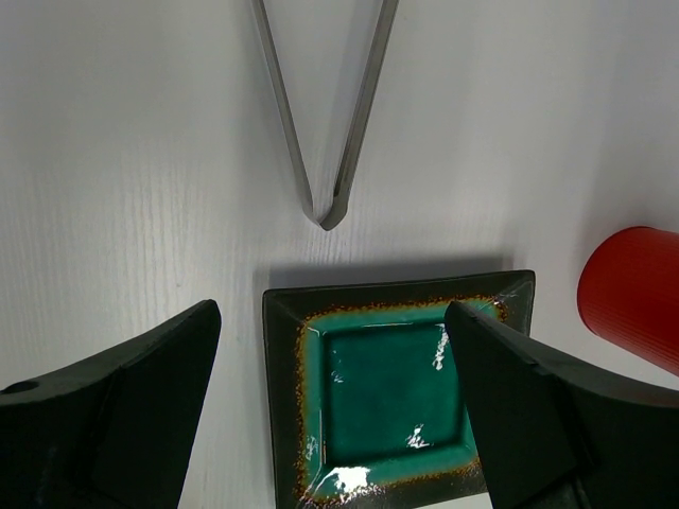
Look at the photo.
Let me know the depth of the spot at (117, 222). In mm, please.
261
Let me know the depth of the spot at (117, 452). In mm, please.
80
Let me know the depth of the spot at (551, 351). In mm, please.
94
